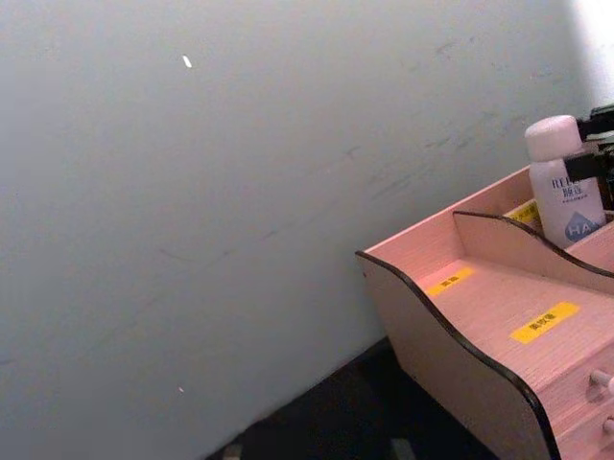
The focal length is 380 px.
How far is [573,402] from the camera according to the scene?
269mm

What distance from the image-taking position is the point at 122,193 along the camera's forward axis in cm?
36.7

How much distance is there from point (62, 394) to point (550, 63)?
2.379ft

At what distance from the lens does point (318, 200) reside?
1.404 feet

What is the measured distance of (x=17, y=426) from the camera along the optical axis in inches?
14.29

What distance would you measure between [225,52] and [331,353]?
36.2 centimetres

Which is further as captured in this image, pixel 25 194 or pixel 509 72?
pixel 509 72

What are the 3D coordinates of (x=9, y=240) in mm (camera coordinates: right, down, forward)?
(-273, 14, 341)

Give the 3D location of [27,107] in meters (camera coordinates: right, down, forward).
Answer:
(-0.249, -0.103, 0.332)

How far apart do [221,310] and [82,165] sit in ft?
0.65

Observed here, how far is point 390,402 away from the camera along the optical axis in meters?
0.41

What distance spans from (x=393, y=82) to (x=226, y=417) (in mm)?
437

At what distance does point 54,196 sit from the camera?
348 millimetres

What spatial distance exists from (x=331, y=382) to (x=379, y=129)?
0.31 meters

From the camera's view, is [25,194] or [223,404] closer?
[25,194]

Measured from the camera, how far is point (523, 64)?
0.51 meters

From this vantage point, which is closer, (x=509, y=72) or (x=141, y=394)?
(x=141, y=394)

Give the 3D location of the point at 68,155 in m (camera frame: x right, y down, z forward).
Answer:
(-0.222, -0.064, 0.347)

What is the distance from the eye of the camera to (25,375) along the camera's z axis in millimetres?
359

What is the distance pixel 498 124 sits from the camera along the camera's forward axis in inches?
19.71

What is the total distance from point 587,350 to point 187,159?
37.7 cm
